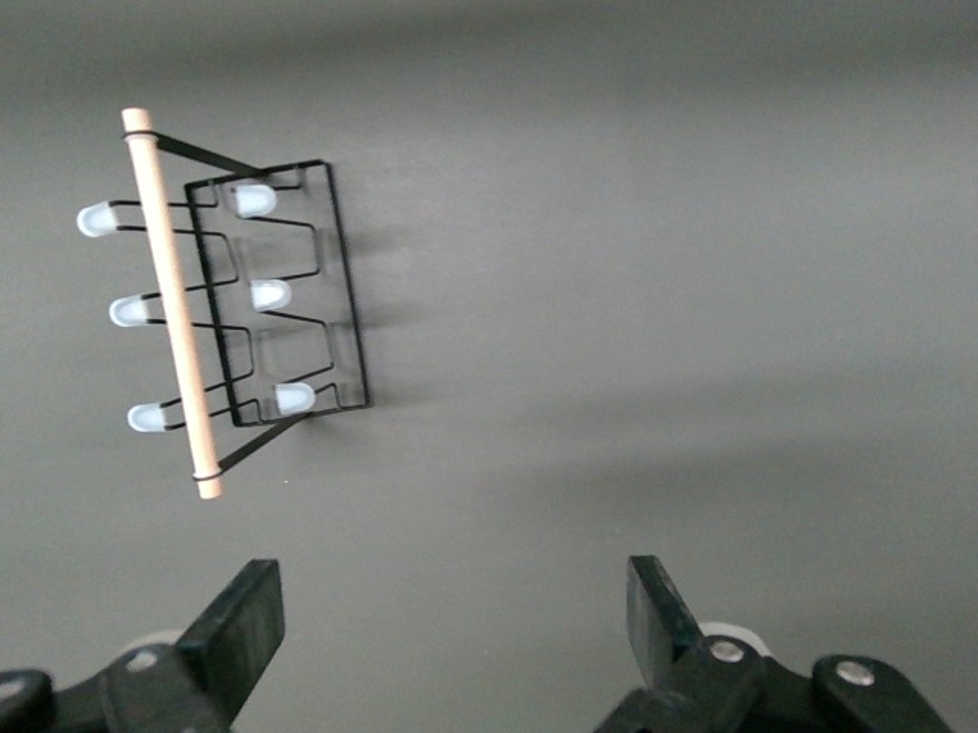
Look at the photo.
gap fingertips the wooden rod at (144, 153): 13.0 inches.
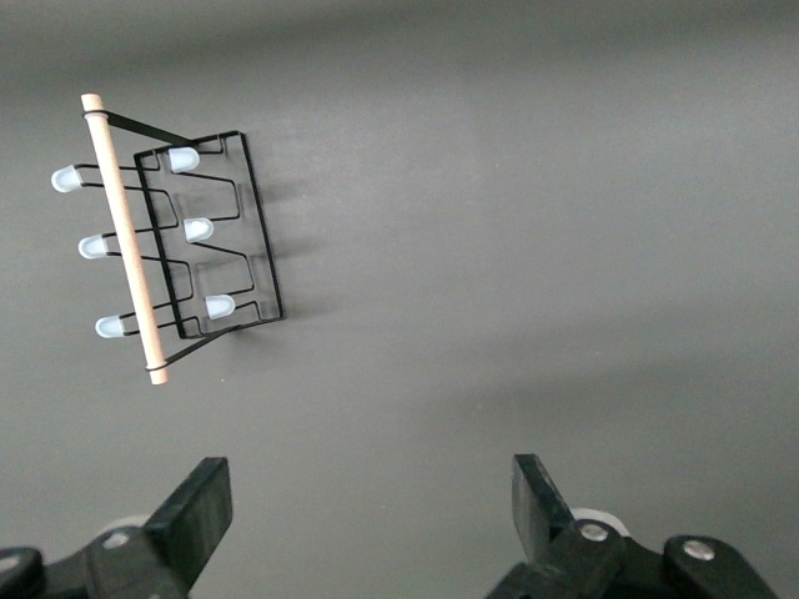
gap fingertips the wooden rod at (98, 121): 15.1 inches.
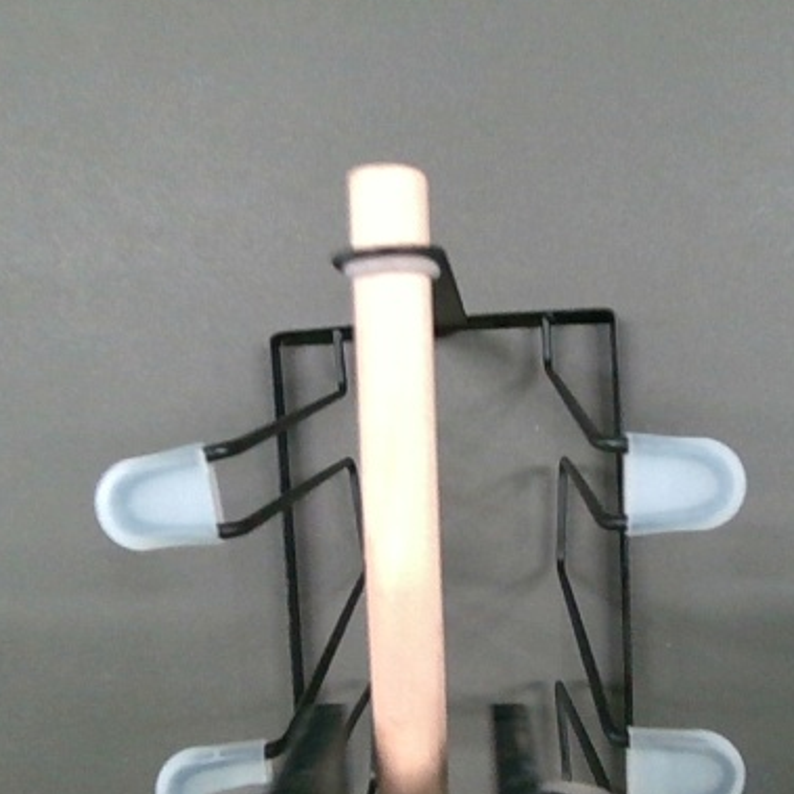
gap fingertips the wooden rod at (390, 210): 4.4 inches.
